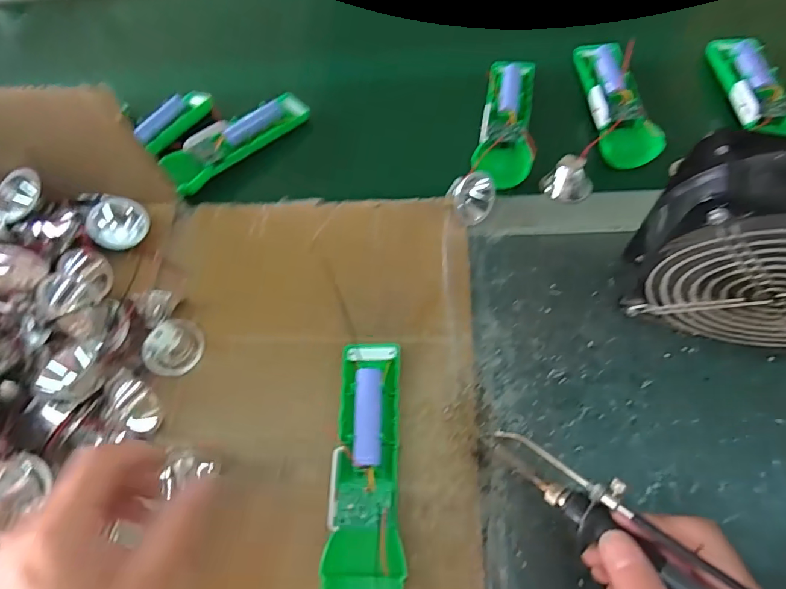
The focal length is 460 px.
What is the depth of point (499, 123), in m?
0.424
